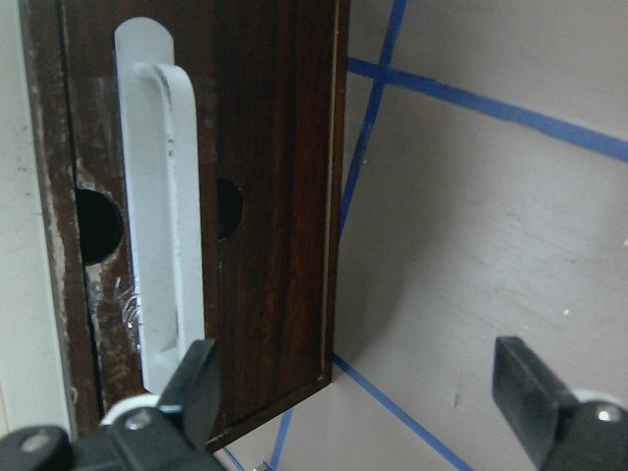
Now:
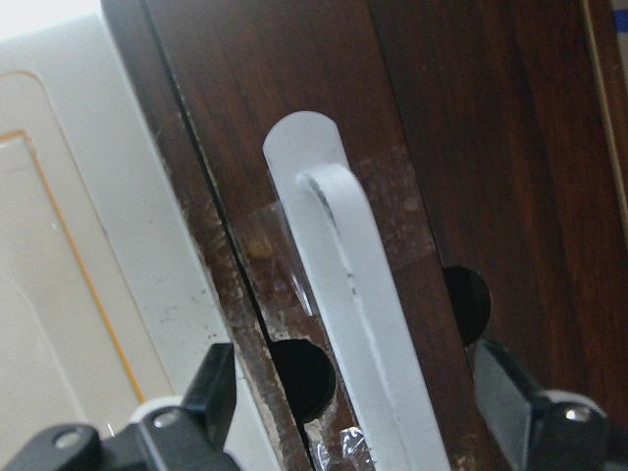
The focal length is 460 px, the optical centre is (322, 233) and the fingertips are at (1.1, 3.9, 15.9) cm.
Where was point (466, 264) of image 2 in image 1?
[233, 180]
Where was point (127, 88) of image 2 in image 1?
out of view
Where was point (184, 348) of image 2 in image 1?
out of view
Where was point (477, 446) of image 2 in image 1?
[212, 314]
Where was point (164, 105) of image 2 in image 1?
out of view
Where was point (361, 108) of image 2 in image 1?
[192, 40]
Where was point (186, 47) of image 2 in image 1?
out of view
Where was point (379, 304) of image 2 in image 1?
[186, 168]
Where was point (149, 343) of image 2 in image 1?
out of view
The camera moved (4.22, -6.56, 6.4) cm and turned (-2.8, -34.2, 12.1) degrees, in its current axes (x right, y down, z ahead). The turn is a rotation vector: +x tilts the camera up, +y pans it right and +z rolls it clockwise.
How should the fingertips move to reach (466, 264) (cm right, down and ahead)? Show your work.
Match in image 1: (233, 180)
Lens distortion: small
With the camera's turn undone = (233, 180) rotated by (2.8, 34.2, -12.1) degrees = (505, 143)
Shift in y = 143 - 264 = -121 px
Pixels from centre = 143 - 233 = -90 px
Depth = (focal length * move down - pixels from centre * move ahead) / shift = (460 * (-6.56) - (-90) * 6.4) / (-121) = (-3017.6 - (-576)) / (-121) = -2441.6 / (-121) = 20.2 cm
Right of the camera = (x - centre x) * depth / focal length = (466 - 322) * 20.2 / 460 = 6.3 cm
Down from the camera = (y - centre y) * depth / focal length = (264 - 233) * 20.2 / 460 = 1.4 cm
From the fingertips = (right, down, depth) - fingertips = (6.3, 1.4, 20.2) - (1.1, 3.9, 15.9) = (5.2, -2.5, 4.3) cm
Would the fingertips close on that exact spot? no
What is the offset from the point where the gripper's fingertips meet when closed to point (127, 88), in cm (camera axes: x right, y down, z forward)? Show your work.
Match in image 1: out of view, so can't triangulate
Estimated depth ~ 16.1 cm
Right of the camera = (x - centre x) * depth / focal length = (127 - 322) * 16.1 / 460 = -6.8 cm
Down from the camera = (y - centre y) * depth / focal length = (88 - 233) * 16.1 / 460 = -5.1 cm
From the fingertips = (right, down, depth) - fingertips = (-6.8, -5.1, 16.1) - (1.1, 3.9, 15.9) = (-7.9, -9.0, 0.2) cm
Would the fingertips close on that exact spot? no
